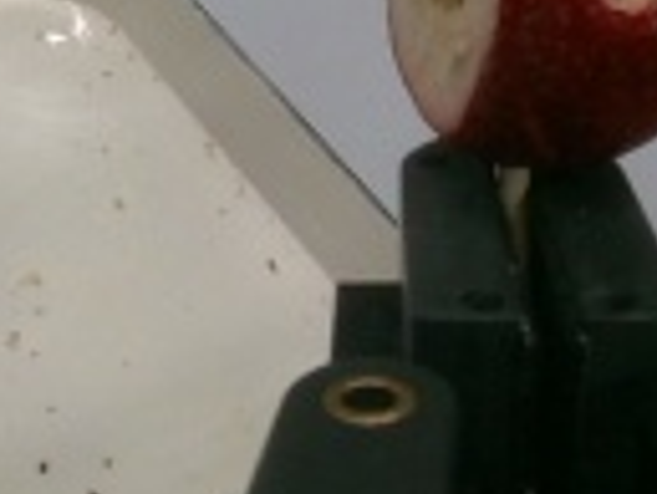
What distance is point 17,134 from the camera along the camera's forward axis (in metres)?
0.222

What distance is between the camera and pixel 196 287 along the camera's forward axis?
0.680 feet

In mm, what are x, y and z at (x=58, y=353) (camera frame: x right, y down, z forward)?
(-45, 18, 191)

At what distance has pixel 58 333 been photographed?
19.4 centimetres

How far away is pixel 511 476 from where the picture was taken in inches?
3.09

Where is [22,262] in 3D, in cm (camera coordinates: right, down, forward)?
(-5.4, 0.2, 20.2)

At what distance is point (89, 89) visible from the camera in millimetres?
235

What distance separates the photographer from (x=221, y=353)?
0.199 meters

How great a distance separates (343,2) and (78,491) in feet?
0.489

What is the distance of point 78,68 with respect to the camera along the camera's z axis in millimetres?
238

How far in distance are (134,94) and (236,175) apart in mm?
30

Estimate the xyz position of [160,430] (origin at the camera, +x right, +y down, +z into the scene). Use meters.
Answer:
(-0.027, 0.030, 0.187)

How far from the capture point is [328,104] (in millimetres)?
253

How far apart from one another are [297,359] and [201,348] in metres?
0.017

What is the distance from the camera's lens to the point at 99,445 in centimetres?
18.3
